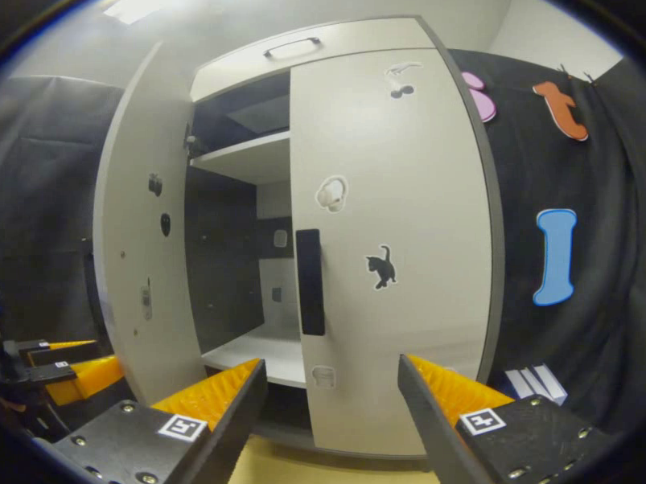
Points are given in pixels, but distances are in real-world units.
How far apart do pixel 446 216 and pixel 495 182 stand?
8.1 cm

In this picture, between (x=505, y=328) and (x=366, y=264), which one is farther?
(x=505, y=328)

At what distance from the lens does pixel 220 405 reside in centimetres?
8.6

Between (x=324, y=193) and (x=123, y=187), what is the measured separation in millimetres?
318

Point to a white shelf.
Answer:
(257, 353)

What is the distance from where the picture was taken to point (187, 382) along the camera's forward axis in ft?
1.336

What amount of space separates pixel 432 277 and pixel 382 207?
110 mm

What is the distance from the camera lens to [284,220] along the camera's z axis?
683mm

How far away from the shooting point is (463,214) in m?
0.257

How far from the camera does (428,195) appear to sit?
27.4 centimetres

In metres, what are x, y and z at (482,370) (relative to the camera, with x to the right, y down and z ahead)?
(0.201, 0.181, 0.240)

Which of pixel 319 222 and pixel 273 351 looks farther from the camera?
pixel 273 351

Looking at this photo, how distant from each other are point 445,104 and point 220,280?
1.895ft

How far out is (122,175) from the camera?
304 mm

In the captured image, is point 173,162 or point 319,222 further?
point 173,162

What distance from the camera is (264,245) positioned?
27.89 inches

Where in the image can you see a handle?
[294,46]

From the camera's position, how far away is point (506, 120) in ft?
1.651

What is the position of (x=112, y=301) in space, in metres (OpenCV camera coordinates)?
(-0.324, 0.098, 0.286)
